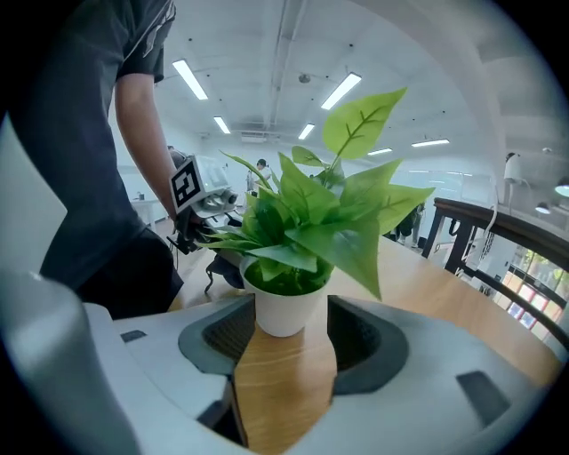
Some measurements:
Operator: Checking: how far is the white pot located at [285, 306] from my camera right now?
Options: 132mm | 194mm
Robot: 132mm
Operator: Need depth of the point at [405, 222] from the camera.
Options: 1465mm | 790mm | 2717mm
Robot: 1465mm
Operator: How far from the camera would you say the point at [223, 180] is?
Options: 211mm | 303mm | 627mm | 436mm
Robot: 211mm
Operator: Report the depth value at the point at [198, 302].
Options: 122mm | 196mm
Robot: 196mm
Operator: Range to the point at [236, 265]?
Options: 344mm | 192mm
Robot: 192mm
Operator: Kindly provide the distance between the white pot located at [285, 306] and the point at [198, 324].
Options: 137mm | 97mm
Robot: 97mm
